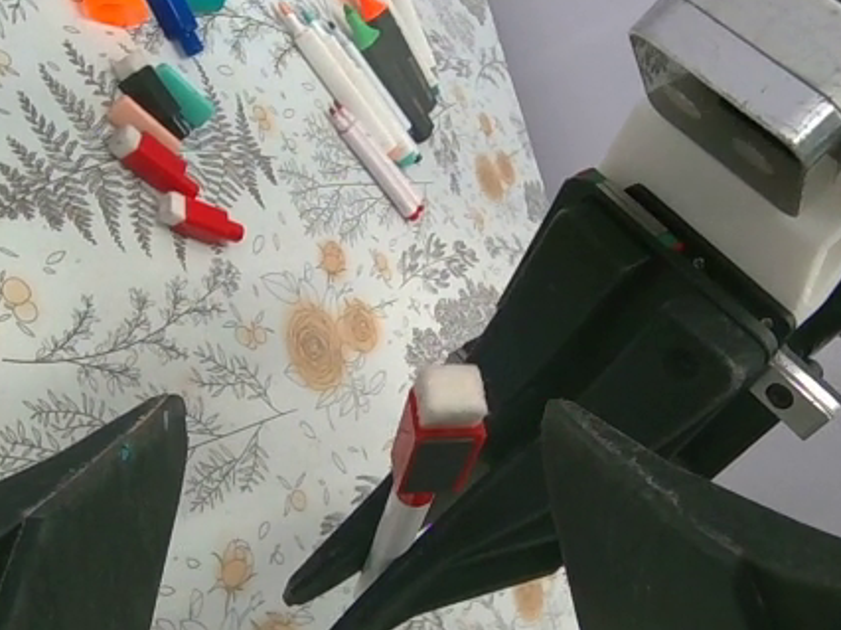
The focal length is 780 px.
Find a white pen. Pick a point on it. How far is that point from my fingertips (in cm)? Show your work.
Where the fingertips would meet: at (362, 419), depth ≈ 14.9 cm
White pen: at (391, 180), depth ≈ 46.8 cm
Ahead = object depth − fingertip depth = 46.8 − 14.9 = 31.9 cm
Right of the fingertips ≈ 1.5 cm
Down from the fingertips ≈ -10.5 cm
Total distance = √(ahead² + right² + down²) = √(31.9² + 1.5² + (-10.5)²) = 33.6 cm
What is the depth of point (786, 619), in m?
0.063
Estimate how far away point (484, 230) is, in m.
0.573
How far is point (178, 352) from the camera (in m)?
0.313
